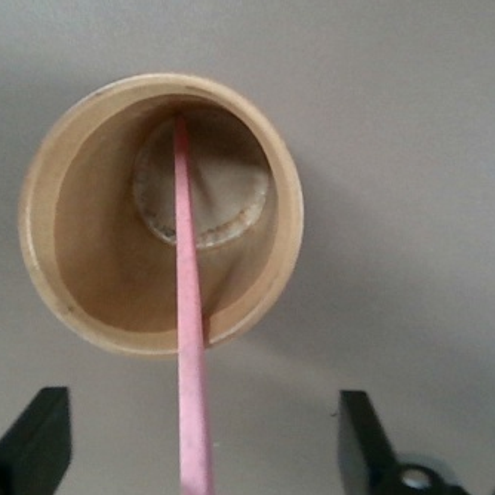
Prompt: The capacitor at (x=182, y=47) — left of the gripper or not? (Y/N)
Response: I can't spot any capacitor.

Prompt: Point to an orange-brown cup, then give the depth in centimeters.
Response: (x=73, y=246), 18.4 centimeters

